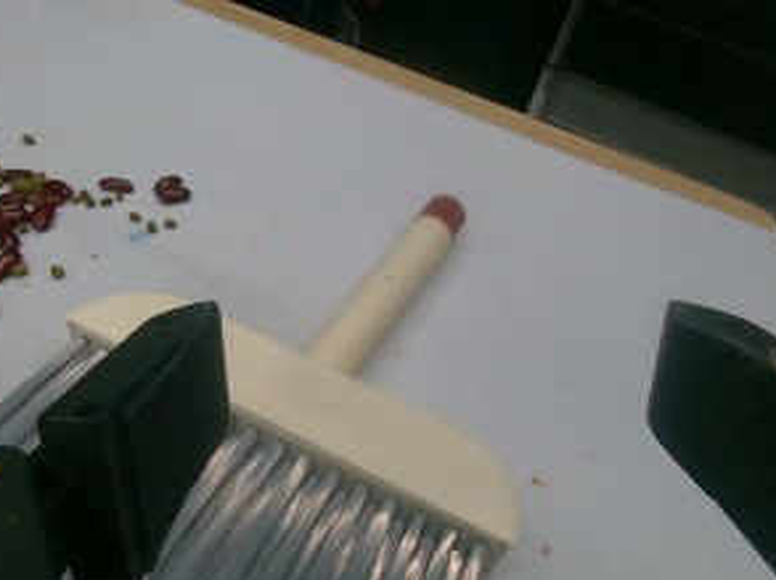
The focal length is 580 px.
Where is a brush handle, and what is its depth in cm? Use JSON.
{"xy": [350, 337], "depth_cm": 22.8}
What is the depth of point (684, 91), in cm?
143.9
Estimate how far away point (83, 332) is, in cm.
19.5
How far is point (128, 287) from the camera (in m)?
0.235
